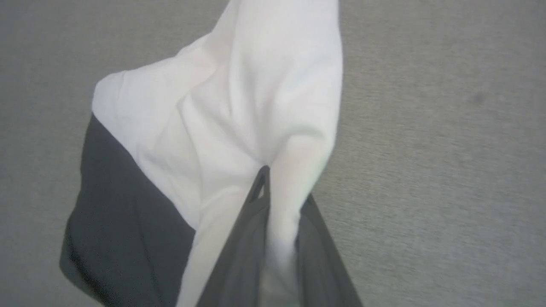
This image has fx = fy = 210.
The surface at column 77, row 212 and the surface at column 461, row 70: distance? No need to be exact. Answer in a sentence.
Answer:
Between the surface at column 77, row 212 and the surface at column 461, row 70, the distance is 13in.
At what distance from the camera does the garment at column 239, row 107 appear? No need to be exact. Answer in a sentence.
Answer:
The garment at column 239, row 107 sits 4in from the camera.
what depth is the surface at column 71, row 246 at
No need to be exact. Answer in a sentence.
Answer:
The depth of the surface at column 71, row 246 is 6in.
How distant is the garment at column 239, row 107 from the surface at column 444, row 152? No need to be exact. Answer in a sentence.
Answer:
As the crow flies, the surface at column 444, row 152 to the garment at column 239, row 107 is 6in.
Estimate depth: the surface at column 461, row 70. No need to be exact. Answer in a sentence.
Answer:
The z-distance from the camera to the surface at column 461, row 70 is 6in.
